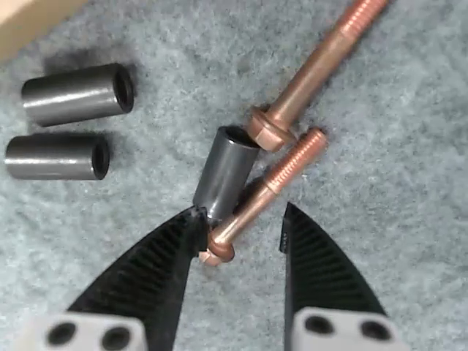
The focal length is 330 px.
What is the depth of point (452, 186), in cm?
13.8
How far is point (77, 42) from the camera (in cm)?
12.0
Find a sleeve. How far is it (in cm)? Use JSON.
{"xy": [227, 170], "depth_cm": 12.5}
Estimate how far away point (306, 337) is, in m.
0.073
